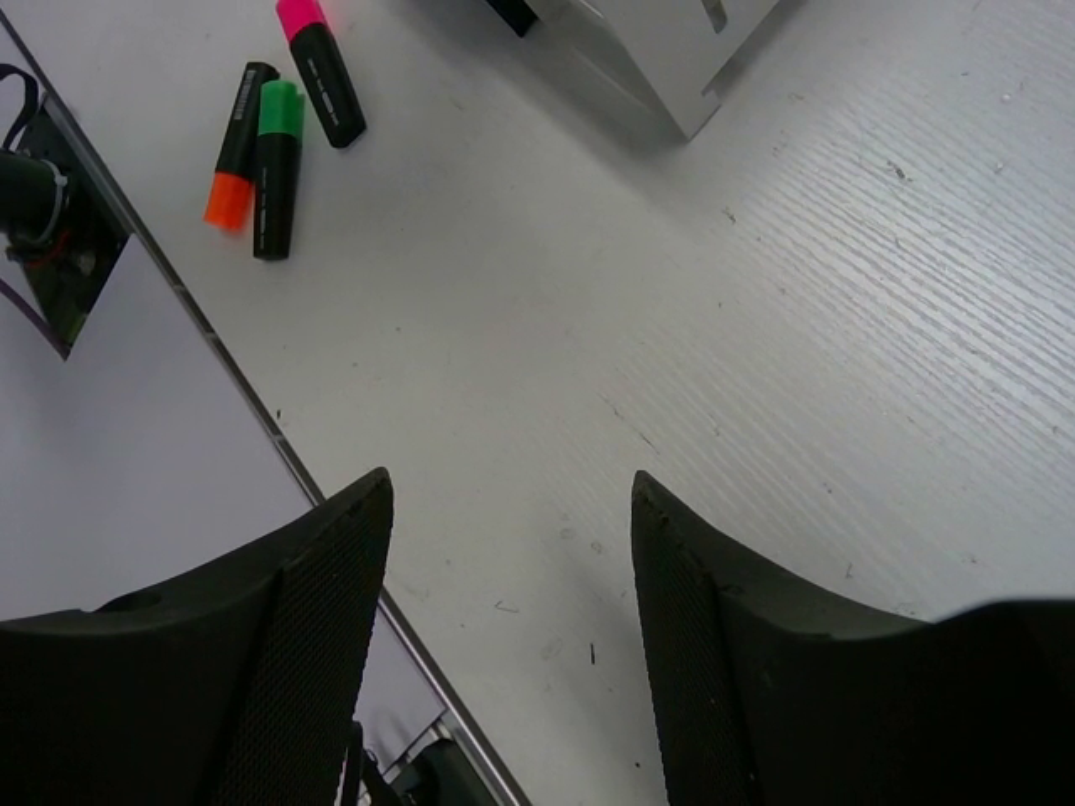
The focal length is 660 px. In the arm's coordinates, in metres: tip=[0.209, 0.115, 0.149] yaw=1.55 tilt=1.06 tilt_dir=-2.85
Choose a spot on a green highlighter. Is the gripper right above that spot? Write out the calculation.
Green highlighter: at (277, 151)
Spot straight below the gripper: (686, 483)
Error right in the picture ≈ -0.238 m
Error up in the picture ≈ 0.193 m
Picture right, in the arm's axes = (cos(yaw), sin(yaw)) = (cos(1.55), sin(1.55)) = (0.021, 1.000)
Picture up, in the arm's axes = (-sin(yaw), cos(yaw)) = (-1.000, 0.021)
Move = error right * picture right + error up * picture up = -0.238 * (0.021, 1.000) + 0.193 * (-1.000, 0.021) = (-0.198, -0.234) m
New position = tip + move = (0.209, 0.115) + (-0.198, -0.234) = (0.011, -0.119) m
Length of the move = sqrt((-0.198)^2 + (-0.234)^2) = 0.307 m
Lined up (within 0.02 m)? 0.307 >= 0.02, so no
